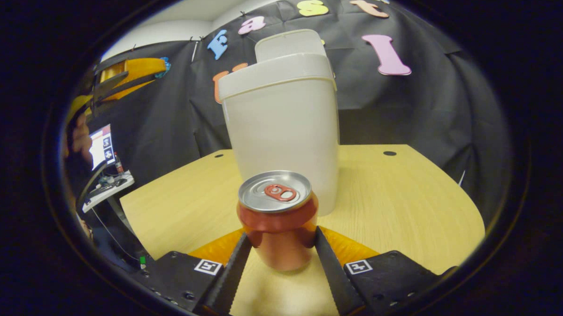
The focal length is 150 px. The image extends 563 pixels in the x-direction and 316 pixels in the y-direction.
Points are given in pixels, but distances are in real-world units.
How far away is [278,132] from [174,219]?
0.34 meters

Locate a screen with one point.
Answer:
(101, 146)

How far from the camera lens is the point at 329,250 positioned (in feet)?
0.28

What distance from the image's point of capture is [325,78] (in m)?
0.17

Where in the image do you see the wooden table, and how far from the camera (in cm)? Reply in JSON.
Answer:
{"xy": [405, 200], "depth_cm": 20.9}

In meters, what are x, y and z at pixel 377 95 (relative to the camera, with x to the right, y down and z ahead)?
(0.405, -0.308, 0.492)

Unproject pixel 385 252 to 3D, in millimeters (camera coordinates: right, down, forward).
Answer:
(139, 141, 123)

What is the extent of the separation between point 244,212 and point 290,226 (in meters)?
0.03

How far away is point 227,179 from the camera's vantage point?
1.561ft

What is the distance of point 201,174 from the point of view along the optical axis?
0.57 metres

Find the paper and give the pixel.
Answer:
[162,73]

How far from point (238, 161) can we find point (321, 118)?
17.6 centimetres

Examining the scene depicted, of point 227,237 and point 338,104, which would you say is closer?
point 227,237

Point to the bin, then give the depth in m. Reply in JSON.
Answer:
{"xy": [283, 130], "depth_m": 0.212}

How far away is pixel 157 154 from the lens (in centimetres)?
85.2

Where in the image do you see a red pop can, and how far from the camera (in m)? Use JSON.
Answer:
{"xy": [277, 210], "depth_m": 0.085}

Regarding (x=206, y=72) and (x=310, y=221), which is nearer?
(x=310, y=221)

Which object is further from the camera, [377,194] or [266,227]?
[377,194]

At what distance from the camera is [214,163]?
2.290 feet

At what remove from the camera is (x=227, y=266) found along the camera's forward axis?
0.216ft

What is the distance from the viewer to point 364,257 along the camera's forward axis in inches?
2.70

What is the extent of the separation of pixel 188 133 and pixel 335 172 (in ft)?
3.93
